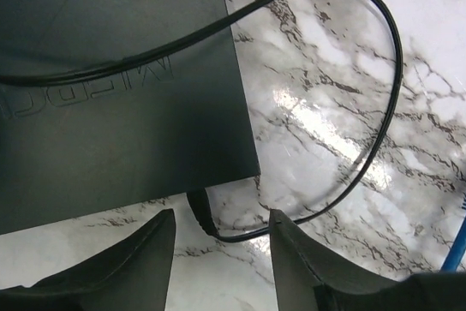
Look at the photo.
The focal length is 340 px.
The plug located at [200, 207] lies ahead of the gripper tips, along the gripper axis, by 0.007 m.
